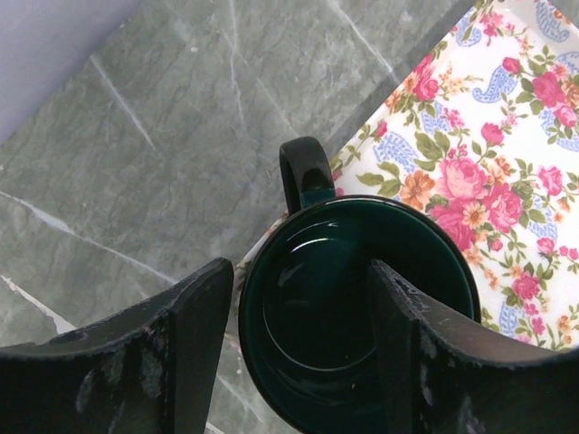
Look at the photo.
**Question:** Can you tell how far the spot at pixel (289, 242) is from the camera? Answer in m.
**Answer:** about 0.149 m

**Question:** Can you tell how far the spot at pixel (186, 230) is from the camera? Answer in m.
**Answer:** about 0.223 m

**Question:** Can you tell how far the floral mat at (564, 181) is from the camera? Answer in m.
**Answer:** about 0.246 m

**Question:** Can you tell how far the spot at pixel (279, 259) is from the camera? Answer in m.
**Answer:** about 0.152 m

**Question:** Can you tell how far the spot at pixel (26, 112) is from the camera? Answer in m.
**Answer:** about 0.225 m

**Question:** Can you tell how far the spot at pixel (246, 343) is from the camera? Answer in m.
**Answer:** about 0.132 m

